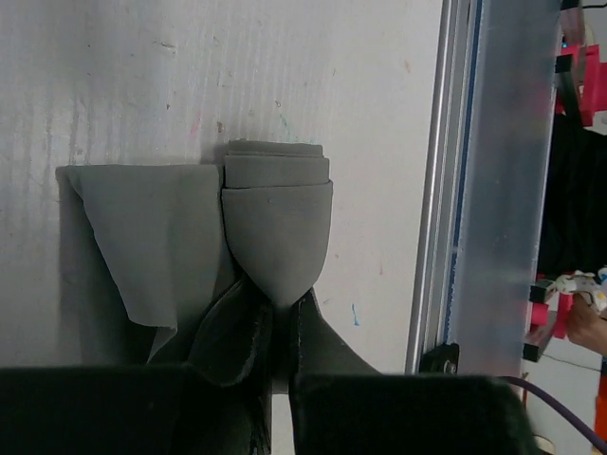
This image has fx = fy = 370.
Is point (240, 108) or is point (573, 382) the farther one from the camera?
point (573, 382)
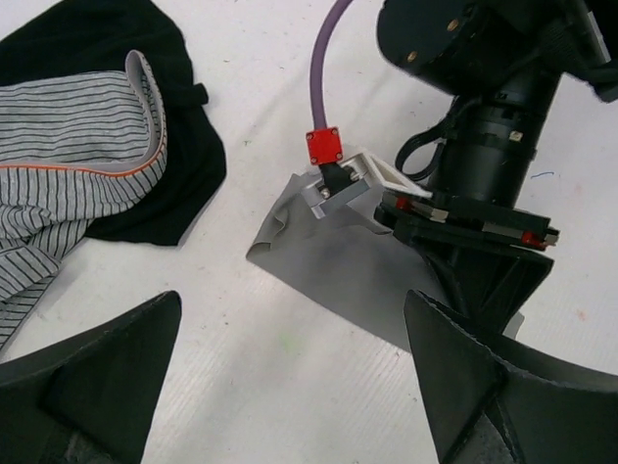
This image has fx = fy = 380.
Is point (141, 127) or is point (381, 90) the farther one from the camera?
point (381, 90)
